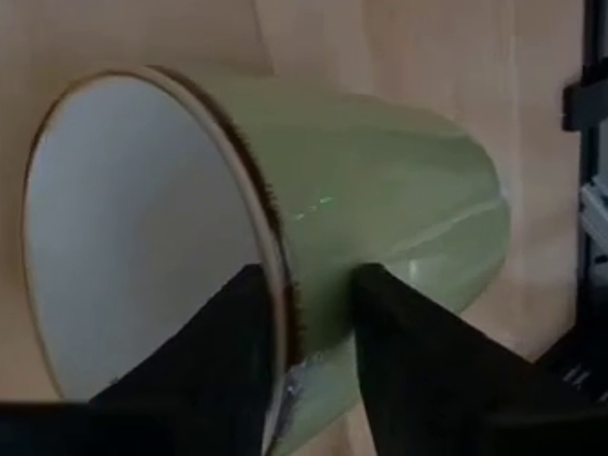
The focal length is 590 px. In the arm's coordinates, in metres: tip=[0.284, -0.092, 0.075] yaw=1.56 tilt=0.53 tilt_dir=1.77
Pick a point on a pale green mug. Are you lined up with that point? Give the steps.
Pale green mug: pixel (295, 207)
Going straight down, the gripper lands at: (201, 223)
Gap right in the image ≈ -0.009 m (as if seen from straight overhead; perspective puts the point's pixel right of the landing spot)
Gap up in the image ≈ 0.020 m
Image right, in the arm's axes = (cos(yaw), sin(yaw)) = (cos(1.56), sin(1.56)) = (0.011, 1.000)
Image up, in the arm's axes = (-sin(yaw), cos(yaw)) = (-1.000, 0.011)
Move = gap right * image right + gap up * image up = -0.009 * (0.011, 1.000) + 0.020 * (-1.000, 0.011) = (-0.020, -0.009) m
Goal = tip + move = (0.284, -0.092) + (-0.020, -0.009) = (0.264, -0.101) m
Distance to move = sqrt((-0.020)^2 + (-0.009)^2) = 0.022 m
Lined up (within 0.02 m)? 0.022 >= 0.02, so no
